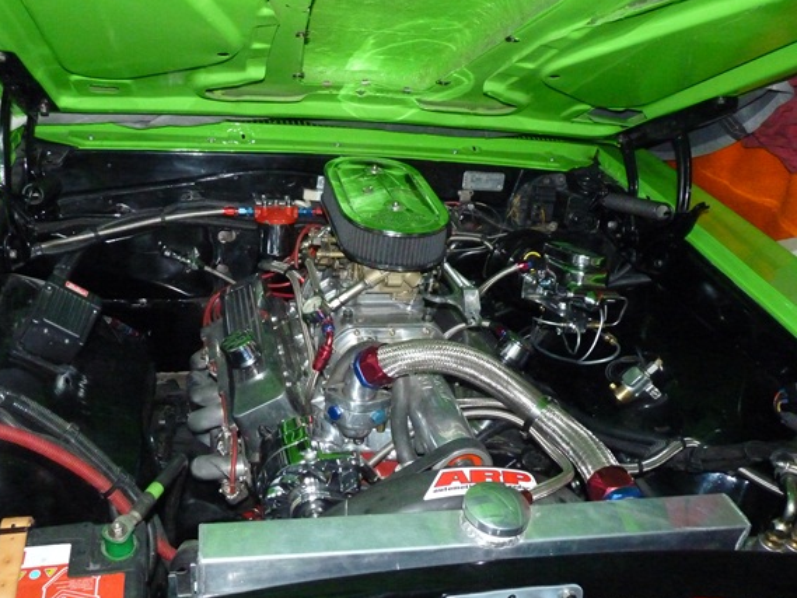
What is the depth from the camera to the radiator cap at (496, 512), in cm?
74.6
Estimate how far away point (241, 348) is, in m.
1.119
